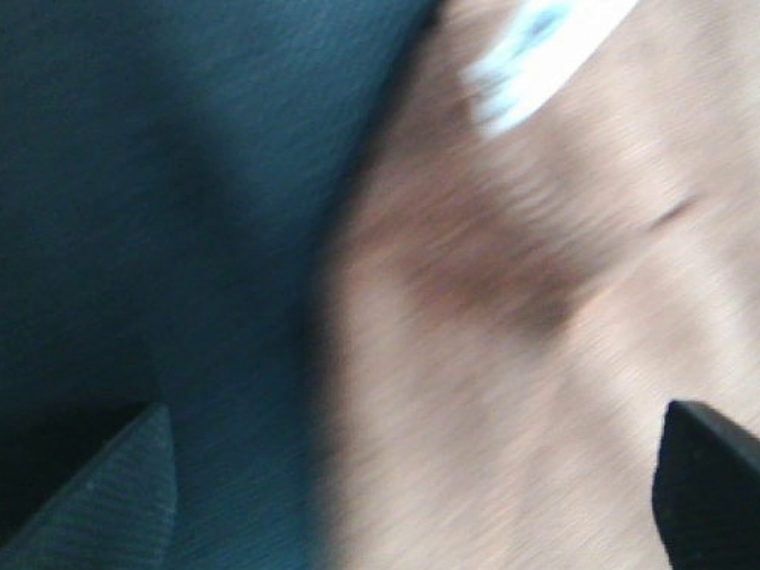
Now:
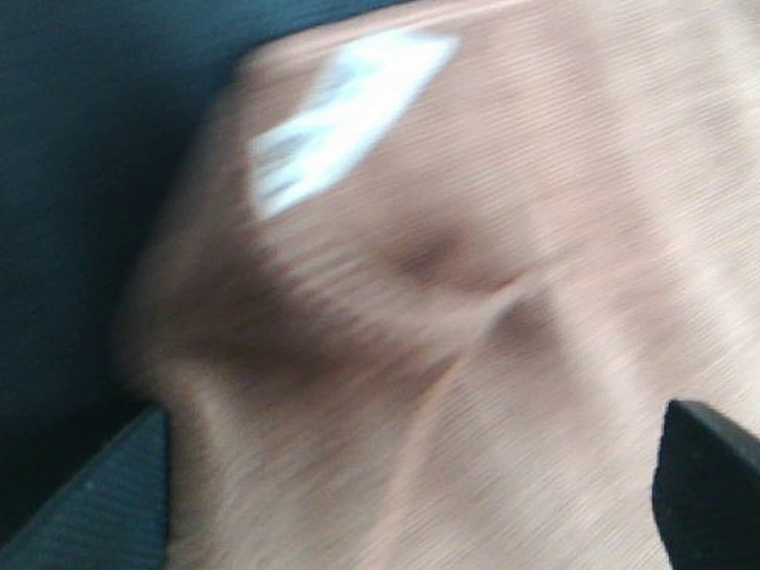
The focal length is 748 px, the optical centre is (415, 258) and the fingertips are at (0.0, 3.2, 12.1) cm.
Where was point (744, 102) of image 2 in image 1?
out of view
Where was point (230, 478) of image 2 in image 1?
[392, 388]
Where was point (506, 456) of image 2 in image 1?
[631, 386]
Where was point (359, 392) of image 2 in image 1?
[512, 318]
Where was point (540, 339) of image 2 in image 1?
[667, 281]
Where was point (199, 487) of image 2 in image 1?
[365, 396]
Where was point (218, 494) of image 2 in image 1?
[381, 401]
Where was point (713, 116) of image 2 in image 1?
out of view
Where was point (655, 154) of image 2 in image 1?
out of view
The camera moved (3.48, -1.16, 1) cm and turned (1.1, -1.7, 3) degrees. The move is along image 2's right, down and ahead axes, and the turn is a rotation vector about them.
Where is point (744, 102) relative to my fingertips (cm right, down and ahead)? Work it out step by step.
In image 1: out of view, so can't triangulate
Depth ~ 18.0 cm
Right of the camera = (x - centre x) * depth / focal length = (744 - 415) * 18.0 / 748 = 7.9 cm
Down from the camera = (y - centre y) * depth / focal length = (102 - 258) * 18.0 / 748 = -3.8 cm
Offset = (right, down, depth) - fingertips = (7.9, -3.8, 18.0) - (0.0, 3.2, 12.1) = (7.9, -7.0, 5.9) cm
Between the fingers? no
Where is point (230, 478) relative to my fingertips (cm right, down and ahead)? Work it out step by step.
In image 1: (392, 388)
Lens distortion: small
Without the rotation = (392, 388) rotated by (-1.1, 1.7, -3) degrees = (421, 403)
Disparity in x = 421 - 230 = 191 px
Pixels from centre = 421 - 415 = 6 px
Depth = (focal length * move right - pixels from centre * move ahead) / disparity = (748 * 3.48 - 6 * 1) / 191 = (2603.04 - 6) / 191 = 2597.04 / 191 = 13.6 cm
Right of the camera = (x - centre x) * depth / focal length = (230 - 415) * 13.6 / 748 = -3.4 cm
Down from the camera = (y - centre y) * depth / focal length = (478 - 258) * 13.6 / 748 = 4.0 cm
Offset = (right, down, depth) - fingertips = (-3.4, 4.0, 13.6) - (0.0, 3.2, 12.1) = (-3.4, 0.8, 1.5) cm
Between the fingers? maybe
